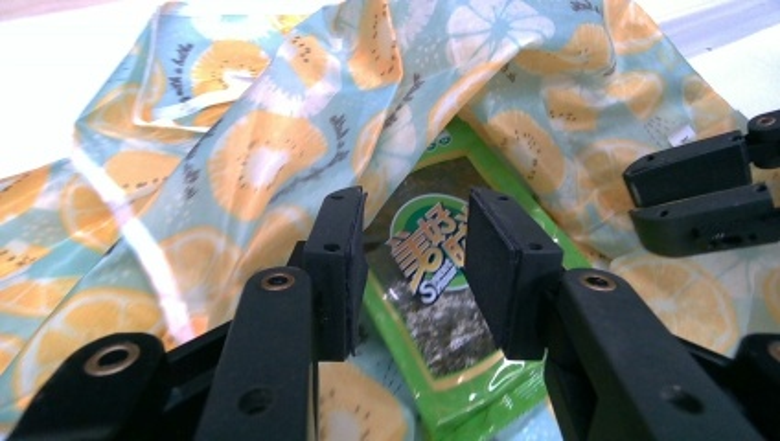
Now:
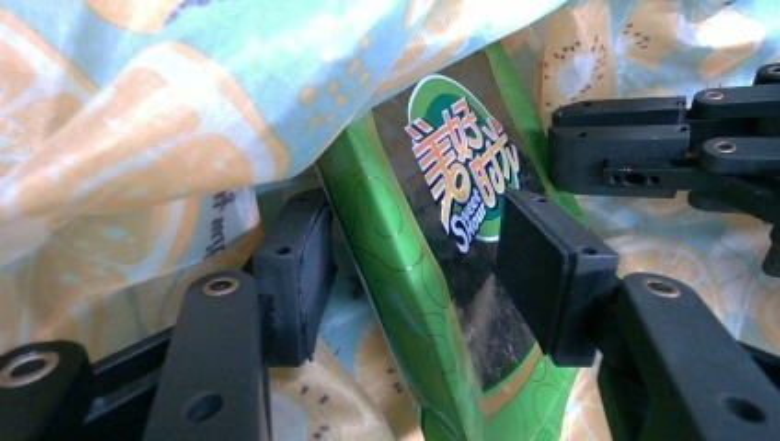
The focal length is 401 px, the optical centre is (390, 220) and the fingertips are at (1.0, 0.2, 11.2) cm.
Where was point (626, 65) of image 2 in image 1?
[568, 134]
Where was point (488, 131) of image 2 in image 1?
[461, 216]
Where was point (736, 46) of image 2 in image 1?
[642, 92]
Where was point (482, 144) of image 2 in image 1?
[455, 227]
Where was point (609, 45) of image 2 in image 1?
[537, 129]
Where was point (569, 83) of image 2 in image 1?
[523, 162]
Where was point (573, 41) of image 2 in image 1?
[502, 138]
